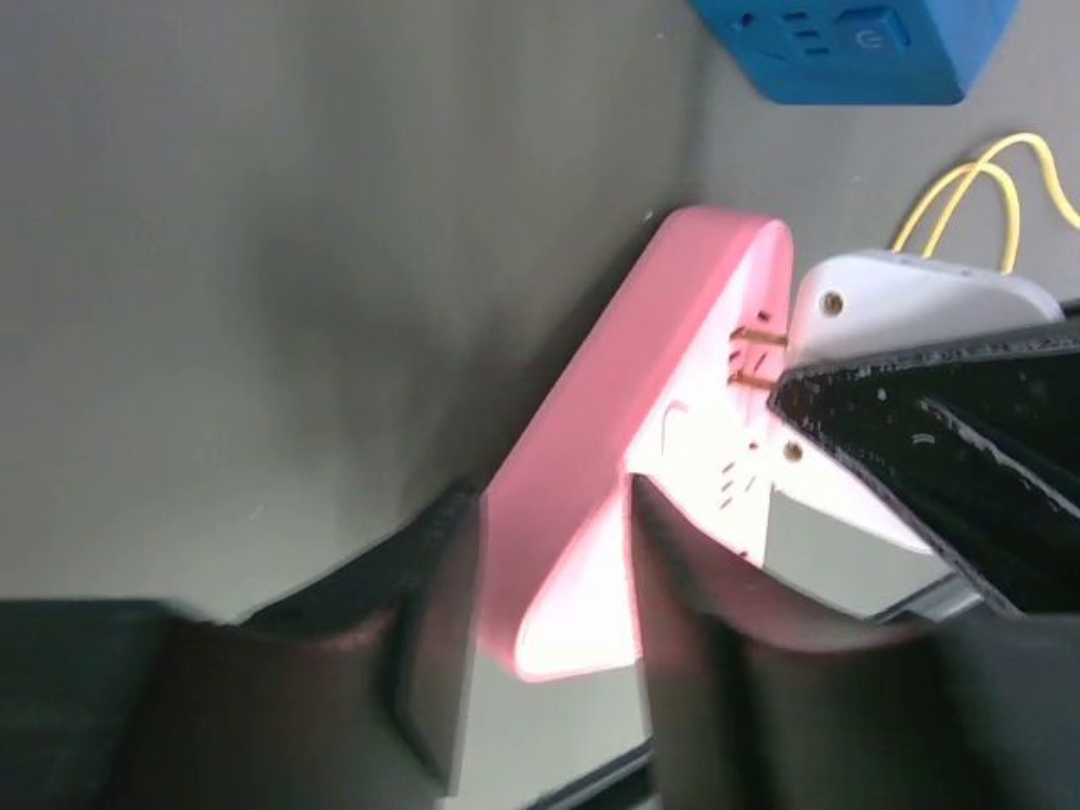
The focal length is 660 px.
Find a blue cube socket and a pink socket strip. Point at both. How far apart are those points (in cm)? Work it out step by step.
Blue cube socket: at (807, 51), depth ≈ 16.3 cm
Pink socket strip: at (643, 400), depth ≈ 15.9 cm
Difference in the image plane ≈ 9.7 cm
Depth difference = 16.3 - 15.9 = 0.4 cm
Distance = √(difference in the image plane² + depth difference²) = √(9.7² + 0.4²) = 9.7 cm
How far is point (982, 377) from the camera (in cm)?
13.6
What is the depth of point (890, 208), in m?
0.255
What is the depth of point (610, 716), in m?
0.269
